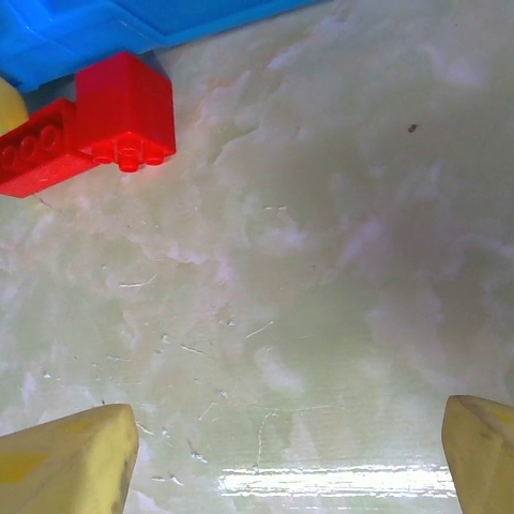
> how far is the red lego brick near (124,99) off the gripper centerline, left or right (m)?
left: 0.070
> How far in the gripper's pointing direction does the red lego brick near (124,99) lie beyond the fingertips (m)? Digits only.
0.122
> The red lego brick near (124,99) relative to the end effector axis, up/down, as seen from the wrist camera (m)?
up: 0.059
